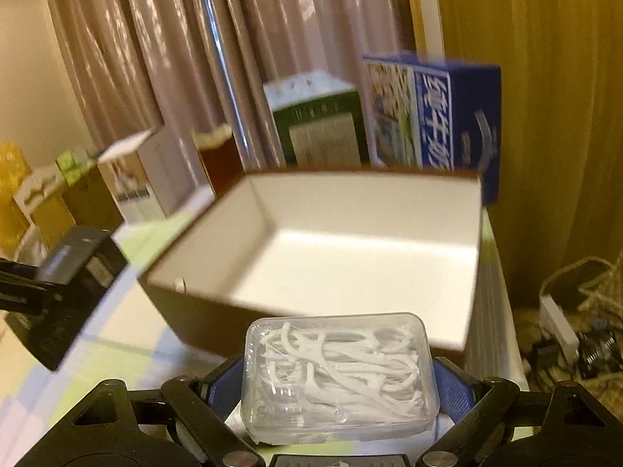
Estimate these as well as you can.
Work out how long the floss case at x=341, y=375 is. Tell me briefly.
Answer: Measured along its longest side, the floss case at x=341, y=375 is about 2.8 inches.
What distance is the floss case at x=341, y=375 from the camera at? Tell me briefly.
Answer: The depth of the floss case at x=341, y=375 is 4.9 inches.
